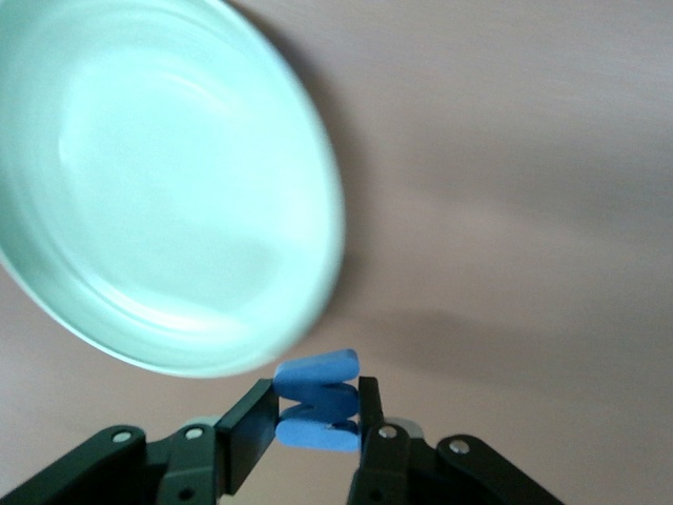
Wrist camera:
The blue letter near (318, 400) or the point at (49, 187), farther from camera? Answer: the point at (49, 187)
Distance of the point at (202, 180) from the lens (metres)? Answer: 0.203 metres
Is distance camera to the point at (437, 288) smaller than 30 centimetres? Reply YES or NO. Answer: YES
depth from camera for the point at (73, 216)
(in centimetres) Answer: 22.8 centimetres
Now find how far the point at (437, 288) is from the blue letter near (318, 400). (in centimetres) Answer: 9.2 centimetres
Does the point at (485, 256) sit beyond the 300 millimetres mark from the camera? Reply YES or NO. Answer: NO
